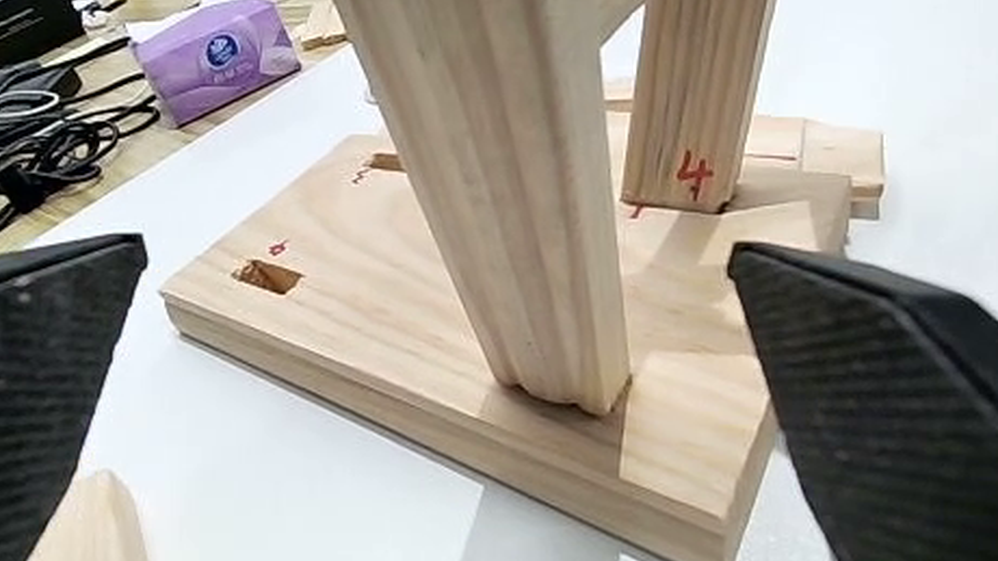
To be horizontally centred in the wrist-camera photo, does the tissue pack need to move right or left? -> right
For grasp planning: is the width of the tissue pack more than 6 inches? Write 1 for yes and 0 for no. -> 0
